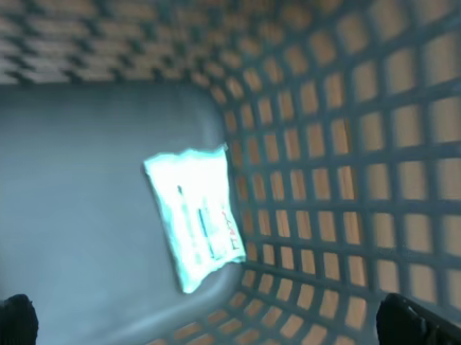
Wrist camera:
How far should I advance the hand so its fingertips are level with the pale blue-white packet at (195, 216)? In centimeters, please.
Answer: 21.1 cm
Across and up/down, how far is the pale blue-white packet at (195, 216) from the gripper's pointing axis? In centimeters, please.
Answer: 1.2 cm to the left, then 9.2 cm down
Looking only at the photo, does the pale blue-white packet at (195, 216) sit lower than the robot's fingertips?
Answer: no
